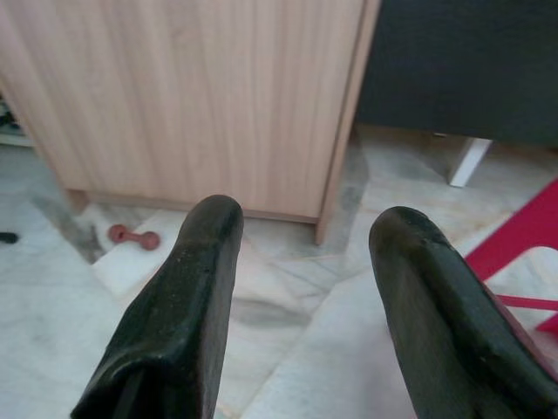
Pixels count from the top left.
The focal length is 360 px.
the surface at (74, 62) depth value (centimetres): 52
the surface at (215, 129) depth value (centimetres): 59
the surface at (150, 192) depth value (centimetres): 72
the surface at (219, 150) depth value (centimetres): 62
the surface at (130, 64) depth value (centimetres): 52
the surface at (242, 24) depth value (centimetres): 46
